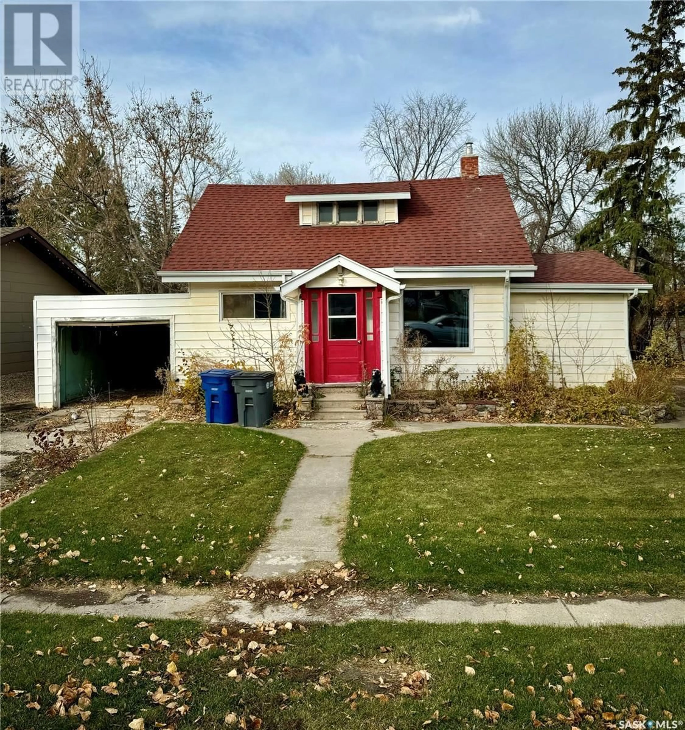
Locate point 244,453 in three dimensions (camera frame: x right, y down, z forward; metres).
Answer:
(-1.59, 1.44, 8.45)

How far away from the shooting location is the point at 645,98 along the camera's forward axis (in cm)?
1822

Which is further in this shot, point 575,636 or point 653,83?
point 653,83

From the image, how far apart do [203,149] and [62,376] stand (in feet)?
45.0

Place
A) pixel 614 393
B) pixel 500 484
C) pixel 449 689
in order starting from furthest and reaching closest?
pixel 614 393
pixel 500 484
pixel 449 689

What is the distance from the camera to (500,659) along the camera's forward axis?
3.32 metres

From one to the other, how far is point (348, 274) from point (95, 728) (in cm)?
1015

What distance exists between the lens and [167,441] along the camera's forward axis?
9.20 metres

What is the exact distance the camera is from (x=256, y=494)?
262 inches

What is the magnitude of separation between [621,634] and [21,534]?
559 cm

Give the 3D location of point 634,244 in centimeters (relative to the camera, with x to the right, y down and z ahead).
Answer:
(1046, -432, 1861)

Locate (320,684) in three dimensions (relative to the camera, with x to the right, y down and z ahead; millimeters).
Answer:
(-131, 1921, 3125)

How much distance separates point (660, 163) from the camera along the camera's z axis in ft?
60.9

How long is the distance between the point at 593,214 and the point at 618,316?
12.7 metres

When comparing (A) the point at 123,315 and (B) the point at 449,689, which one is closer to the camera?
(B) the point at 449,689

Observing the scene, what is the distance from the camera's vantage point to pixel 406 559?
4.82 meters

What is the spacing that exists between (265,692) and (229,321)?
35.4 ft

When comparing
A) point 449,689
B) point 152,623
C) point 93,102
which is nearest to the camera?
point 449,689

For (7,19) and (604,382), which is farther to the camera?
(604,382)

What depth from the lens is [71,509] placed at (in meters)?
6.13

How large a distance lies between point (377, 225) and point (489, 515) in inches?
404

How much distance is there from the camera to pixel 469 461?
785 centimetres

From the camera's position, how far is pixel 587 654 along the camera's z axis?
3.35 metres
